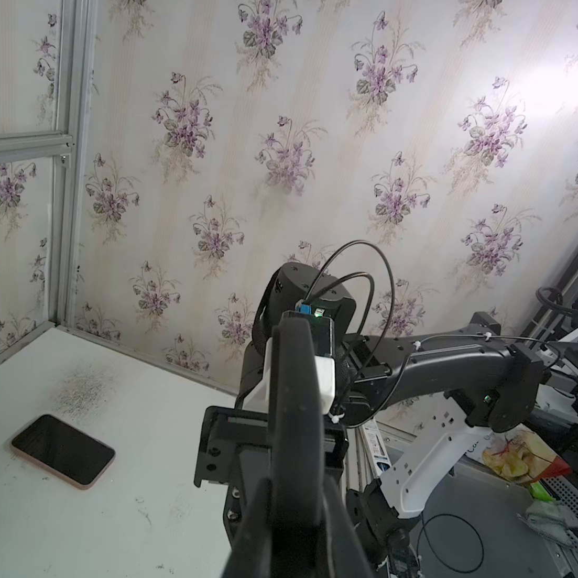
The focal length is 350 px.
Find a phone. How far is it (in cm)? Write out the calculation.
Position in the image: (50, 443)
Edges: (24, 428), (102, 472)
Size in the image = sqrt((102 - 24)**2 + (472 - 428)**2) = 90 px
Physical size ~ 15.1 cm
Distance from the camera = focal length * physical size / size in the image = 350 * 15.1 / 90 = 58.7 cm
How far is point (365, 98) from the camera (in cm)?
65.7
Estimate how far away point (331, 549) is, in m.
0.07
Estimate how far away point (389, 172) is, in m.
0.70
